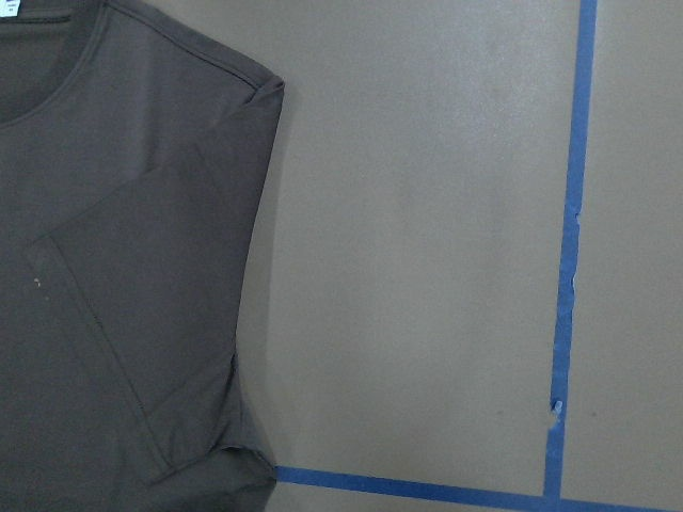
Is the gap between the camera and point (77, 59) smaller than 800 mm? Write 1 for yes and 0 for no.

1

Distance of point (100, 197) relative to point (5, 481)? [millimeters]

Roughly 196 mm.

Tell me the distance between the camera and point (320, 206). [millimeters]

Roughly 315 mm.

